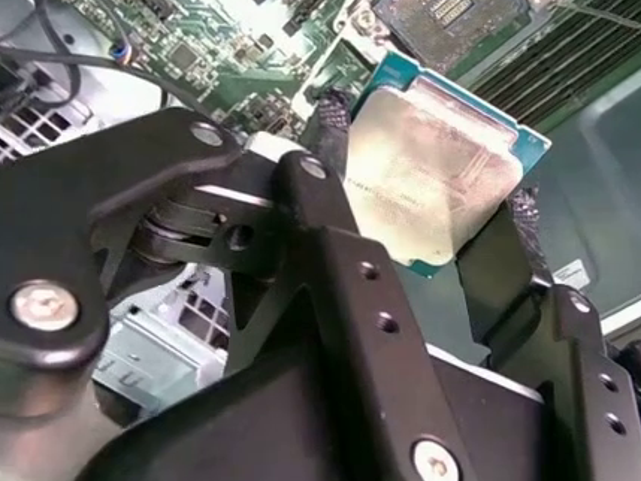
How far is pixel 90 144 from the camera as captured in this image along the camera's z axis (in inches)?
3.54

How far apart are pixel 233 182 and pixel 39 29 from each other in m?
0.264

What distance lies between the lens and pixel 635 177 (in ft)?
0.825

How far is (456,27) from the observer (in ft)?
0.946

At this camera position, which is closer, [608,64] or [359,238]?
[359,238]

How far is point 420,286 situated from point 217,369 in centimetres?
12.3

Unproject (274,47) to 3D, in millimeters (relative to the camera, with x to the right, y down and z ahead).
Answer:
(-24, -100, 307)

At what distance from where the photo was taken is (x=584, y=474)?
72 mm

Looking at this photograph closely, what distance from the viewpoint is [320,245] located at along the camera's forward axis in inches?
3.47

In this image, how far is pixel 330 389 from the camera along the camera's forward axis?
0.242ft

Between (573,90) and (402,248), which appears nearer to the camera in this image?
(402,248)

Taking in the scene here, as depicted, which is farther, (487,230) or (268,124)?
(268,124)

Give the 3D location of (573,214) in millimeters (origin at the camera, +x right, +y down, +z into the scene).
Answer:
(117, -12, 265)

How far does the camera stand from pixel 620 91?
0.296 metres

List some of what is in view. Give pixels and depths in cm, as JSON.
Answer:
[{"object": "cpu", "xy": [434, 174], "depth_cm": 14.1}]

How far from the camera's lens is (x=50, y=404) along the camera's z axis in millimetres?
64

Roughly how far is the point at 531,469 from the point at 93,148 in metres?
0.076

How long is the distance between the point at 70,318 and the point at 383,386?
0.034 metres
